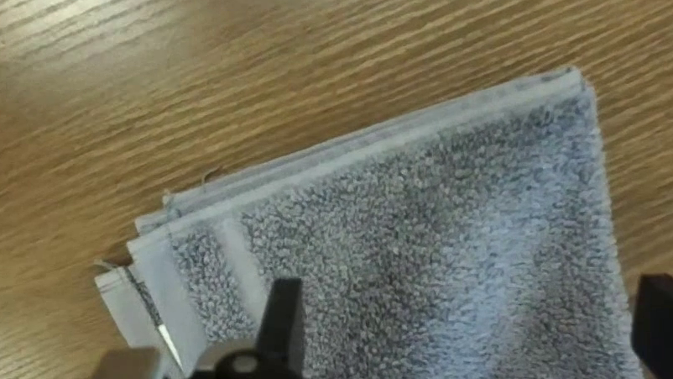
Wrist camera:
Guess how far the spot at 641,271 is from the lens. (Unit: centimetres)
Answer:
About 23.3 cm.
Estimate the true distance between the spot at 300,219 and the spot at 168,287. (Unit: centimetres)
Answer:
About 5.6 cm.
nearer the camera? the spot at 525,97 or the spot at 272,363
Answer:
The spot at 272,363.
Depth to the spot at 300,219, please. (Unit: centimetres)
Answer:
About 22.7 cm.
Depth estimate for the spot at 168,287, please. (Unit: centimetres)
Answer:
About 23.2 cm.
